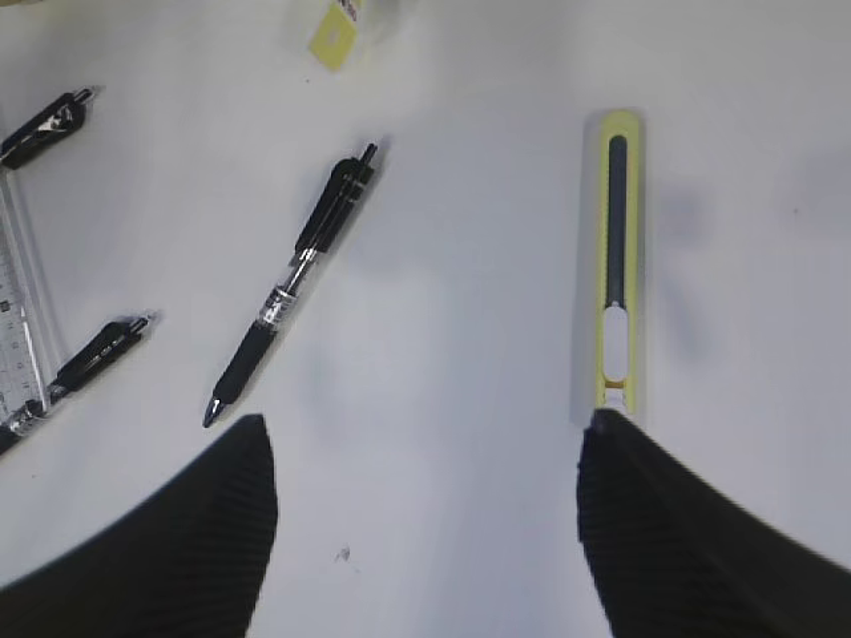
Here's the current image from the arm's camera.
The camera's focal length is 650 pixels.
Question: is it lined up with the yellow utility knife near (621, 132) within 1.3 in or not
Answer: no

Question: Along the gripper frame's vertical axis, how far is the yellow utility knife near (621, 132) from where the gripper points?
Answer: up by 1.0 in

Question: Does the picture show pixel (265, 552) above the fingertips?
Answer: no

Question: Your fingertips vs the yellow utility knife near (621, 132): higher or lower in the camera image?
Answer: lower

